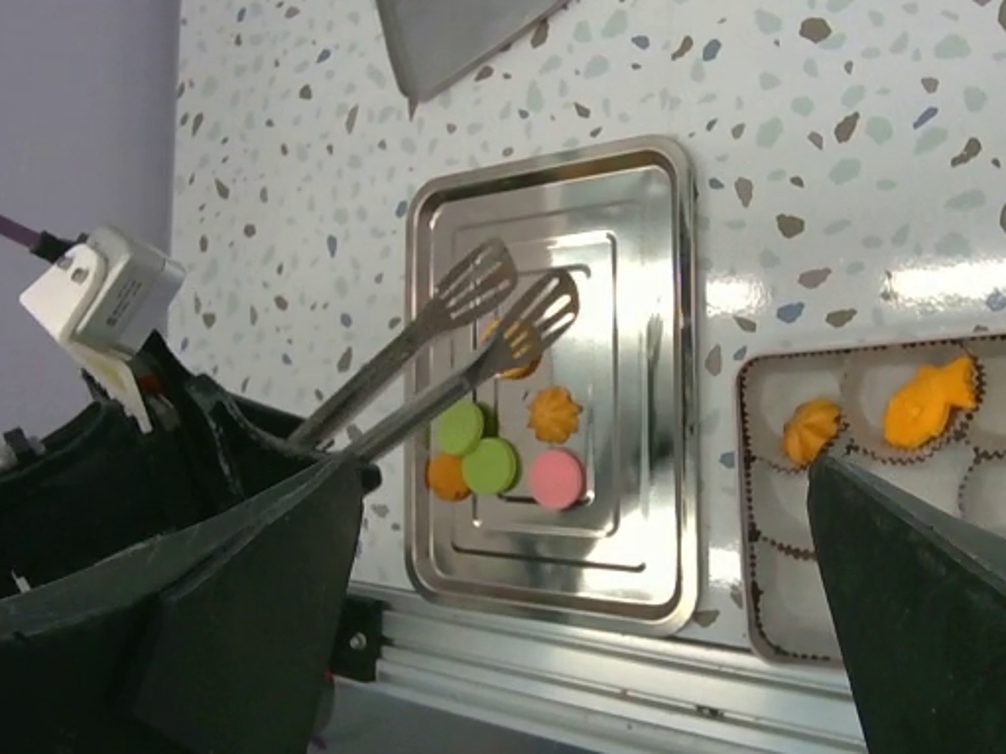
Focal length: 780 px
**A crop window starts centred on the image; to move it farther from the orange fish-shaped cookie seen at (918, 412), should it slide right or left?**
Left

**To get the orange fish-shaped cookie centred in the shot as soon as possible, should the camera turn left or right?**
Right

